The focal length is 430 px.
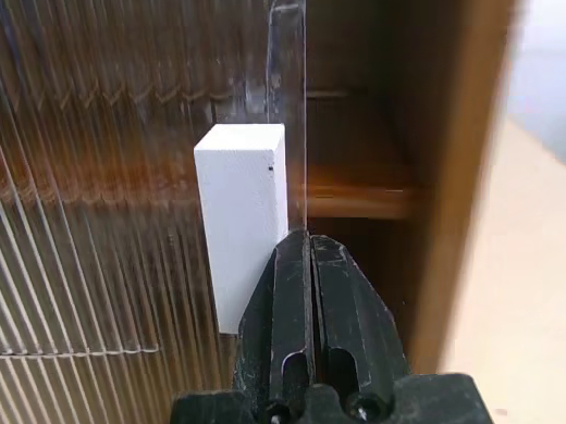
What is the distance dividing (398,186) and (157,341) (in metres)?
0.10

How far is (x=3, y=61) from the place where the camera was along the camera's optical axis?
119mm

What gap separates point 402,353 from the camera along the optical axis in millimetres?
71

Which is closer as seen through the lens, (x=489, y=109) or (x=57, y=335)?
(x=489, y=109)

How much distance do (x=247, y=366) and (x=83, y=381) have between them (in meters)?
0.14

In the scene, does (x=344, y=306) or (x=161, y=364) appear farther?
(x=161, y=364)

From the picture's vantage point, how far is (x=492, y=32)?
0.333 feet

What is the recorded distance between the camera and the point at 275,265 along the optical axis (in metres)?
0.09

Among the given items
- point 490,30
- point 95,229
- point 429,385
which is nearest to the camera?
point 429,385

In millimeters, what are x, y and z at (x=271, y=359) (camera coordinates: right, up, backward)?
(-2, -24, -68)

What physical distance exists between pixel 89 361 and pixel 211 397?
130mm

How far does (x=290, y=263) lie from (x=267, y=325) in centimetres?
1.8

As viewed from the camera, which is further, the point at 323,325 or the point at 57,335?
the point at 57,335

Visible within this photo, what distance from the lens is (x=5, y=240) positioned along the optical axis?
0.14m

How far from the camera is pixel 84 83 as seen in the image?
12.3cm

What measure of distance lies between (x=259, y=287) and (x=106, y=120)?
2.95 inches

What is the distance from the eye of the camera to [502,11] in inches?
3.91

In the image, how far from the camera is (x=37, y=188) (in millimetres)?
135

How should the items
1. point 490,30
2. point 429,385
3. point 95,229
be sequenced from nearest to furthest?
point 429,385, point 490,30, point 95,229

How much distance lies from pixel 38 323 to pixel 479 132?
0.17 metres

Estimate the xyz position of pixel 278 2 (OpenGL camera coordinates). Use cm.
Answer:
(-0.1, 5.3, -10.8)

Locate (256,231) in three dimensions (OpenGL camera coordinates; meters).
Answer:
(-0.006, -0.004, -0.099)

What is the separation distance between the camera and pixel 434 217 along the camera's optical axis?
12.5cm
